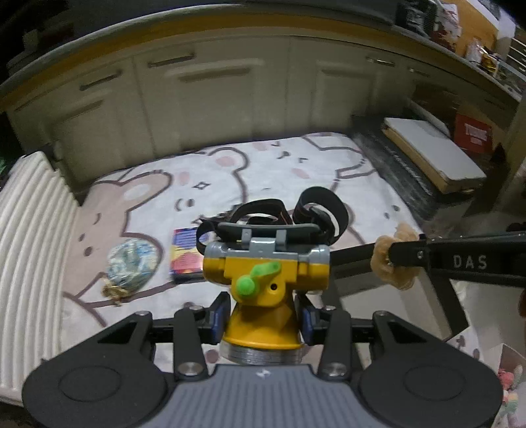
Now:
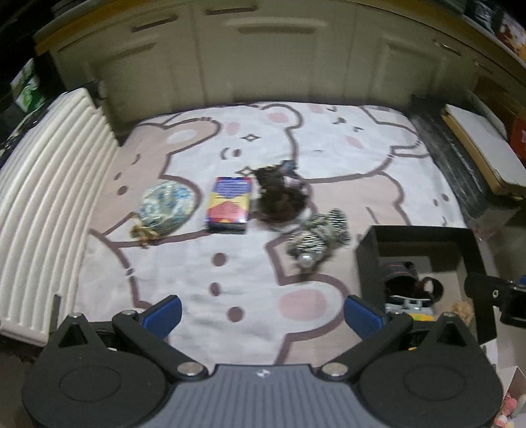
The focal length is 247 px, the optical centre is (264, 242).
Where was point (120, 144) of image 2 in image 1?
[80, 204]
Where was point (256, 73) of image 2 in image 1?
[200, 120]
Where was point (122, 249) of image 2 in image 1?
[97, 309]
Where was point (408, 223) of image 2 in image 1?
[362, 242]
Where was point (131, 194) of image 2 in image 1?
[97, 254]
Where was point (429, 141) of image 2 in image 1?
[373, 156]
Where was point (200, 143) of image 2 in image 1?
[155, 196]
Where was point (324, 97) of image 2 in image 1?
[267, 134]
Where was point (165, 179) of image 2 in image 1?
[127, 237]
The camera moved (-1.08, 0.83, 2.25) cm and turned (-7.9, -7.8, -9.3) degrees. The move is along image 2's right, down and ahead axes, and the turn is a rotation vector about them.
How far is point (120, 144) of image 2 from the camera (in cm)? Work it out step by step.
Match in image 1: (80, 204)
Lens distortion: too large to triangulate
Depth ≈ 49.8 cm
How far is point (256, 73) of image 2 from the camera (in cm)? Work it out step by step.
Match in image 1: (200, 120)
Lens distortion: too large to triangulate
Depth ≈ 45.6 cm
